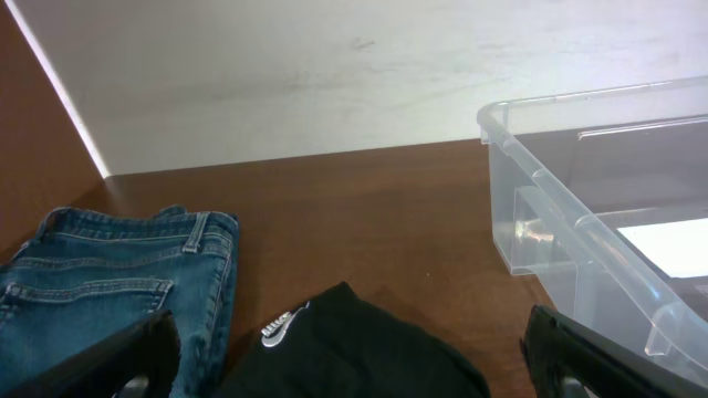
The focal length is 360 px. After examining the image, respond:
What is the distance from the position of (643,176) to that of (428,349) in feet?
0.954

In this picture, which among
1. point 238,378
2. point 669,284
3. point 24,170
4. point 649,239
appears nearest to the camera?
point 238,378

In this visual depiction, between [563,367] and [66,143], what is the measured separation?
0.791 m

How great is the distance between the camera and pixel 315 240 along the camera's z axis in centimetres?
41.9

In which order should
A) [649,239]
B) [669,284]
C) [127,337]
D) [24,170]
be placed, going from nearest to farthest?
1. [127,337]
2. [669,284]
3. [649,239]
4. [24,170]

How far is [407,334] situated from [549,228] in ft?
0.375

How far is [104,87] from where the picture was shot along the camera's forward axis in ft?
2.024

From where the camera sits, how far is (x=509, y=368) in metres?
0.253

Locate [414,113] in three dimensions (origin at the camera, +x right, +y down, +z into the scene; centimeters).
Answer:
(9.8, -14.5, 59.7)

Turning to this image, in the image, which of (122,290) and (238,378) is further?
(122,290)

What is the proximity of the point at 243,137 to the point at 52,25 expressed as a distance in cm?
34.2

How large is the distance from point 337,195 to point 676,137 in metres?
0.370

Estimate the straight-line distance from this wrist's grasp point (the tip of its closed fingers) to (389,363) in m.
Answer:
0.151

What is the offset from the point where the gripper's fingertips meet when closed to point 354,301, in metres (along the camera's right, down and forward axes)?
(0.000, 0.043, 0.176)

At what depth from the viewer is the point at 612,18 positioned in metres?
0.508

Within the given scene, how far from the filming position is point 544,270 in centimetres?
28.8

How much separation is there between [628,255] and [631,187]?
0.269 metres

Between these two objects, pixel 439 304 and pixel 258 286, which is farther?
pixel 258 286

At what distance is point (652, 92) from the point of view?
1.019ft

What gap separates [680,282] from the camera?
0.946 feet

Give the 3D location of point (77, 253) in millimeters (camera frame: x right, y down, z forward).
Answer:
(-284, 55, 364)

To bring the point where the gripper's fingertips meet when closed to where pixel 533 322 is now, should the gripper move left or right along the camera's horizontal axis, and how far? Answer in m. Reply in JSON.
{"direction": "right", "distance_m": 0.047}

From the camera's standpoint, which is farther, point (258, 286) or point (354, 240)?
point (354, 240)

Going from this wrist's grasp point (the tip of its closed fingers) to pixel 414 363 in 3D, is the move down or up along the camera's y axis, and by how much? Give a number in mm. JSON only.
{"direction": "down", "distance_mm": 69}

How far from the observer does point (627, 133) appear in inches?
12.98

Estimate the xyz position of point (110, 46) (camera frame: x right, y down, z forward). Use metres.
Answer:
(-0.402, -0.252, 0.583)

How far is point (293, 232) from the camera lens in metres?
0.440
